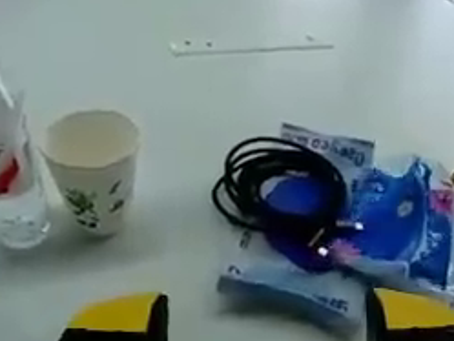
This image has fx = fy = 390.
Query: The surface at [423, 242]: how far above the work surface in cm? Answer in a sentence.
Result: It's 3.0 cm up.
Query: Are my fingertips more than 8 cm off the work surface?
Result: yes
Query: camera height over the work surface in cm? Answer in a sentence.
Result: The camera is at 24.2 cm.
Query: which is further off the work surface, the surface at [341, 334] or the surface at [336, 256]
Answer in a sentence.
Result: The surface at [336, 256] is higher.
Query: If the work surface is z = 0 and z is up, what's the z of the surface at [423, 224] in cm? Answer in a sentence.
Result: It's 3.5 cm up.
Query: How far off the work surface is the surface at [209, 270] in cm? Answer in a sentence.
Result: It's 0.0 cm up.
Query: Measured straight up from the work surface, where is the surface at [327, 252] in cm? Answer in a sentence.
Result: Its height is 2.2 cm.
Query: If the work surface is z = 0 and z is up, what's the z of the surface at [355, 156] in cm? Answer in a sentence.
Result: It's 1.8 cm up.
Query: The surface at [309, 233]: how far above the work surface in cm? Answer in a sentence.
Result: It's 2.3 cm up.
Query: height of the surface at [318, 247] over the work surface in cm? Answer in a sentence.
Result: It's 2.4 cm up.
